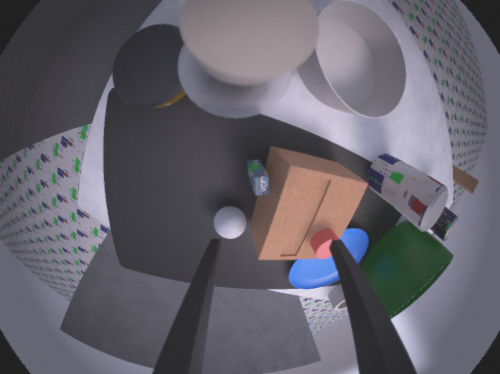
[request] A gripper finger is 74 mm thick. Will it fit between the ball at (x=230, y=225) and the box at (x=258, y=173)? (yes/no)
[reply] no
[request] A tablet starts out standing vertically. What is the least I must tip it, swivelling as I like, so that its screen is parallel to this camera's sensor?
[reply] 62 degrees
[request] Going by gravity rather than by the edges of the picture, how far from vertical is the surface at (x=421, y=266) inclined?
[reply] 1 degree
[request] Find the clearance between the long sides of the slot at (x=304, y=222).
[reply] 20 mm
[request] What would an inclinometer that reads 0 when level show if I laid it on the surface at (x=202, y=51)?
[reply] 1 degree
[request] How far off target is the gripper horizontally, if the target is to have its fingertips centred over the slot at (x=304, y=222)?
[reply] 44 mm
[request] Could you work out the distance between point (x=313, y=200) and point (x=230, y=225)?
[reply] 93 mm
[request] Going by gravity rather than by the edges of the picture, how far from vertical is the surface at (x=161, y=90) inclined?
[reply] 90 degrees
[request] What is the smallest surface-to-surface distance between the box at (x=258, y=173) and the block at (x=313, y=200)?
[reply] 5 mm
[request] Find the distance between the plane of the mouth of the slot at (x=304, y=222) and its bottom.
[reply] 3 mm
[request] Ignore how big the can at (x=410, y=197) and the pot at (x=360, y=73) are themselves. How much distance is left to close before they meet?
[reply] 81 mm
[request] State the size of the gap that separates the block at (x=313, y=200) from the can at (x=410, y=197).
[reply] 64 mm
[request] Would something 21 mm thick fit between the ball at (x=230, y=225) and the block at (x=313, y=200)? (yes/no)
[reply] no
